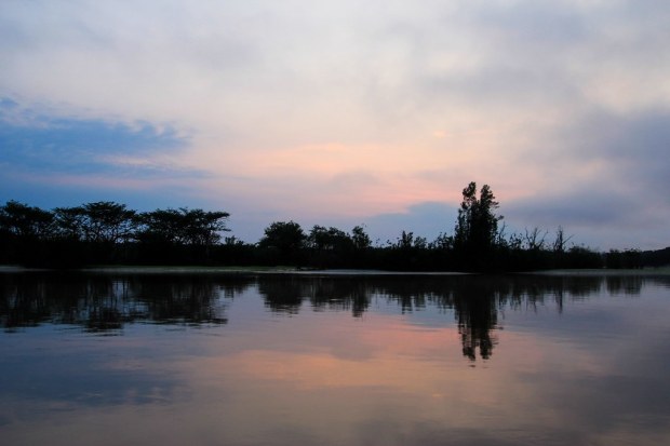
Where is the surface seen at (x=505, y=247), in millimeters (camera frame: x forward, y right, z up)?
(58188, 16343, -2387)

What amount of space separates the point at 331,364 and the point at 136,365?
2668 millimetres

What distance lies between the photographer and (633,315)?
15984mm

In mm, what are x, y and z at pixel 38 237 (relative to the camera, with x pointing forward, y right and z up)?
(66312, -32460, -1537)

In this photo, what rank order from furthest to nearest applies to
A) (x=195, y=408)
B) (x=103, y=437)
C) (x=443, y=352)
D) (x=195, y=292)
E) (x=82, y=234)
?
(x=82, y=234), (x=195, y=292), (x=443, y=352), (x=195, y=408), (x=103, y=437)

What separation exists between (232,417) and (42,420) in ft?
5.75

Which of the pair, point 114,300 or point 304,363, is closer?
point 304,363

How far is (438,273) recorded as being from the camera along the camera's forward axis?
174ft

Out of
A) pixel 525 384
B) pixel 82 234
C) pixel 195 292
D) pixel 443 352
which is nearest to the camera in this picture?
pixel 525 384

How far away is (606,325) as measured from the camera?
13672mm

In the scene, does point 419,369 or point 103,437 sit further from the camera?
point 419,369

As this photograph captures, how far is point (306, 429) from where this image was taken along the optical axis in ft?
18.2

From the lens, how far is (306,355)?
363 inches

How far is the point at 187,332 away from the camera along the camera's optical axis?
11.7 m

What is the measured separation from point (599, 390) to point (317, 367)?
11.7ft

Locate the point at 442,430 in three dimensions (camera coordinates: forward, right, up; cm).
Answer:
(556, 99, -190)

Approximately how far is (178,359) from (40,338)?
11.3 ft

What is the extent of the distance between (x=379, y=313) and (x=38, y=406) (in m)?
10.7

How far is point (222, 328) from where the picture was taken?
1232 centimetres

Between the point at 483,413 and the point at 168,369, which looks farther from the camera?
the point at 168,369

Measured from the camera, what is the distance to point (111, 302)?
18328mm

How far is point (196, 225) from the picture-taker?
75.3m

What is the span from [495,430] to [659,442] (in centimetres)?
139
